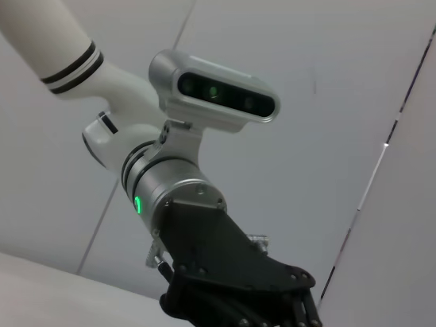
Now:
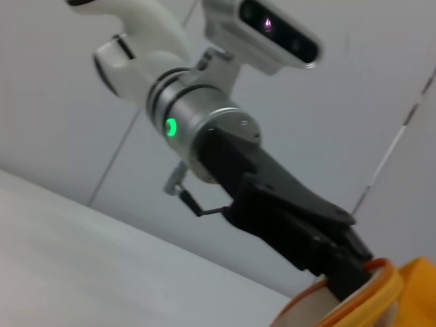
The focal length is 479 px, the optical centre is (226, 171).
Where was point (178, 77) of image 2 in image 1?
[144, 152]
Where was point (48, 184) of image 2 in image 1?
[36, 255]
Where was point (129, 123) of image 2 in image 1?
[112, 185]
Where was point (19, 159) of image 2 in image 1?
[6, 233]
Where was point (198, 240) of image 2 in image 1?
hidden
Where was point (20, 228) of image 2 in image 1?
[9, 306]
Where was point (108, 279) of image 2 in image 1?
out of view
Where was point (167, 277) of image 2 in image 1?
out of view
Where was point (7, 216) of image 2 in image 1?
out of view
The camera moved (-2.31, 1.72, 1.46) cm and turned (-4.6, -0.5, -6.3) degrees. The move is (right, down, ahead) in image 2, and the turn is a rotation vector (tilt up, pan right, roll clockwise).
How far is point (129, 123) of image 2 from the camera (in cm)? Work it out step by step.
Same point in image 1: (112, 185)
Lens distortion: small
With the camera's turn undone = (112, 185) rotated by (4.6, 0.5, 6.3) degrees = (117, 134)
Shift in x = 117 - 129 = -12 px
Pixels from centre = 117 - 226 = -109 px
Depth = (focal length * move right - pixels from centre * move ahead) / shift = (479 * (-2.31) - (-109) * 1.46) / (-12) = (-1106.49 - (-159.14)) / (-12) = -947.35 / (-12) = 78.9 cm
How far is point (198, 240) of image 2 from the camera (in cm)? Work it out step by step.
Same point in image 1: hidden, so can't triangulate
Depth by eye ≈ 86.1 cm
